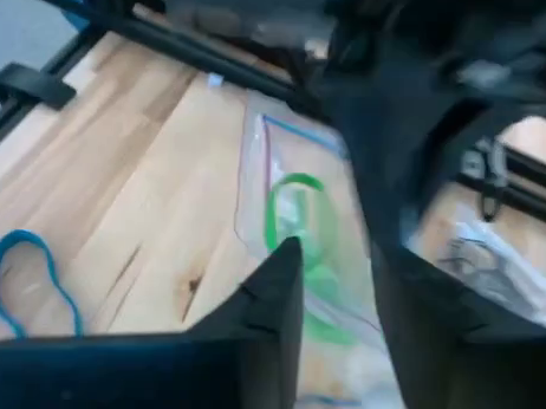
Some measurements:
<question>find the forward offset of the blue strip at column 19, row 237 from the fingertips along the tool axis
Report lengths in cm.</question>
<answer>Roughly 13.9 cm</answer>
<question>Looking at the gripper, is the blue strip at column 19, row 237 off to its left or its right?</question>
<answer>Left</answer>
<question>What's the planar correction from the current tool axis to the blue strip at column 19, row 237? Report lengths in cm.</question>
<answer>Left 20.7 cm / down 6.3 cm</answer>
